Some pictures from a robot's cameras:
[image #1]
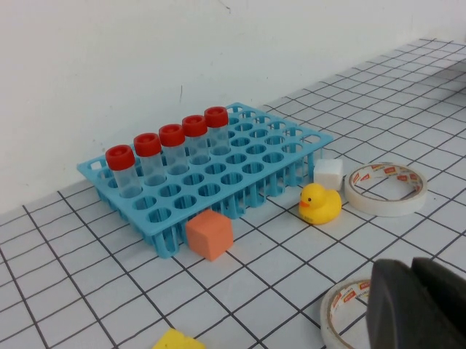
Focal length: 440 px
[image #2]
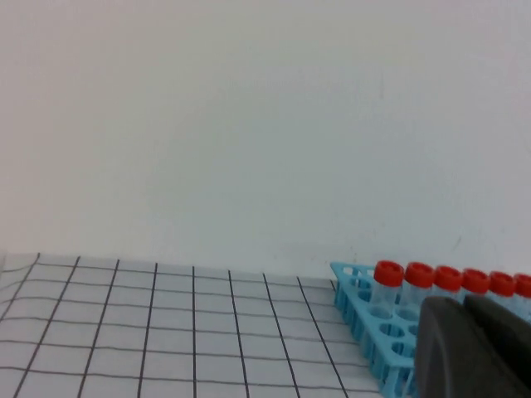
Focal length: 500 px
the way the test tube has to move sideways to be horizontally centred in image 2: left.
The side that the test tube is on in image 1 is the left.
